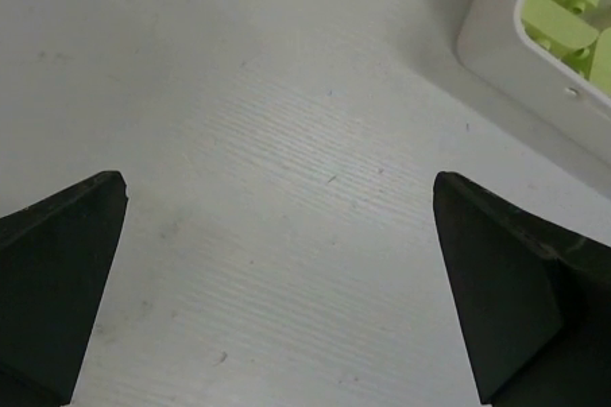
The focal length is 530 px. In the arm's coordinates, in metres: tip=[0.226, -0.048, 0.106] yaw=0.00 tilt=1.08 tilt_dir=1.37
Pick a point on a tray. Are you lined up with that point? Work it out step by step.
Tray: at (519, 65)
Where the gripper would land, going straight down: (213, 193)
Error right in the image: about 0.151 m
Error up in the image: about 0.066 m
Image right, in the arm's axes = (cos(yaw), sin(yaw)) = (cos(0.00), sin(0.00)) = (1.000, 0.000)
Image up, in the arm's axes = (-sin(yaw), cos(yaw)) = (0.000, 1.000)
Move = error right * image right + error up * image up = 0.151 * (1.000, 0.000) + 0.066 * (0.000, 1.000) = (0.151, 0.066) m
New position = tip + move = (0.226, -0.048) + (0.151, 0.066) = (0.377, 0.018) m
Length of the move = sqrt(0.151^2 + 0.066^2) = 0.165 m
Lined up (within 0.02 m)? 0.165 >= 0.02, so no
